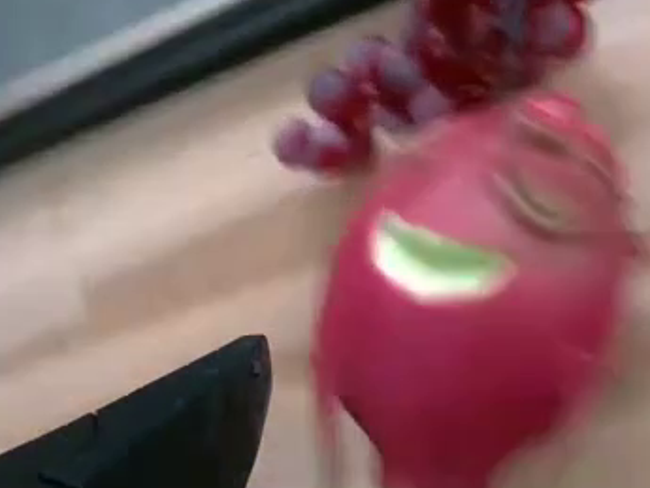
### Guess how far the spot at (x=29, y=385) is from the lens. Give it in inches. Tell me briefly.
Roughly 12.1 inches.

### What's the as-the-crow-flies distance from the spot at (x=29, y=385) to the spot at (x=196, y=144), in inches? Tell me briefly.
Estimated: 5.3 inches.

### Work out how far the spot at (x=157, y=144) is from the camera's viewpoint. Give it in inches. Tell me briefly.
Roughly 11.9 inches from the viewpoint.

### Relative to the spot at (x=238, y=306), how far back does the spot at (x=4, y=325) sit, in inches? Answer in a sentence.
The spot at (x=4, y=325) is 2.1 inches farther back.

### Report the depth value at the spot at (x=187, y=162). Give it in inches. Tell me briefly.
About 11.6 inches from the camera.

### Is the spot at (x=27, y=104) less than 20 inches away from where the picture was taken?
yes

